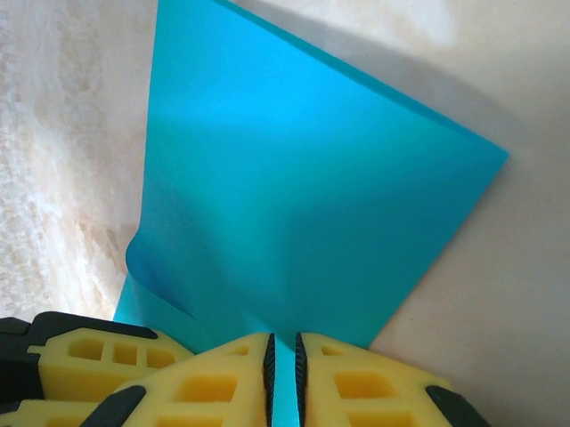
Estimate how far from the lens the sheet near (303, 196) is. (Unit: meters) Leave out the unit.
0.082
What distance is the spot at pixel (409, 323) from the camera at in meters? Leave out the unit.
0.073
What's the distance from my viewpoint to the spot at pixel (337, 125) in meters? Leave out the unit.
0.072
